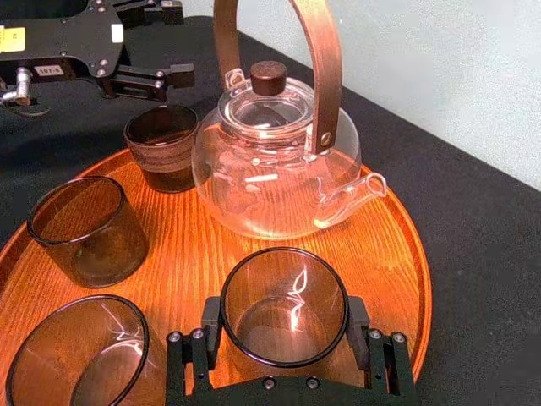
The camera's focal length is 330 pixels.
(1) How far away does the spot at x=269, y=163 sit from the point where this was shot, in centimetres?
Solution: I'd say 23.2cm.
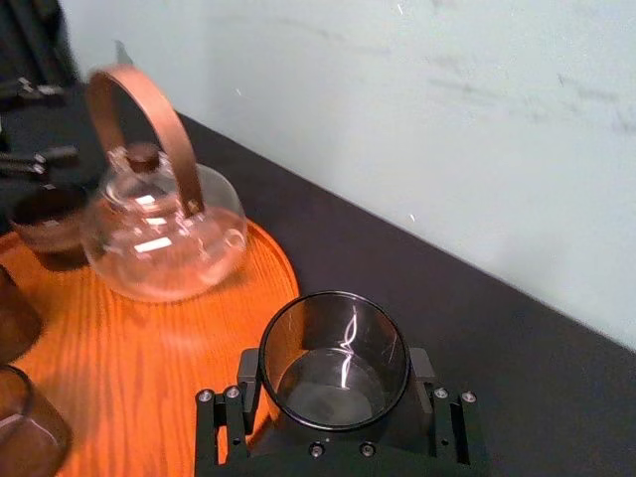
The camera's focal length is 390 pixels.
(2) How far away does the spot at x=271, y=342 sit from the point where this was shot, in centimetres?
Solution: I'd say 18.4cm.
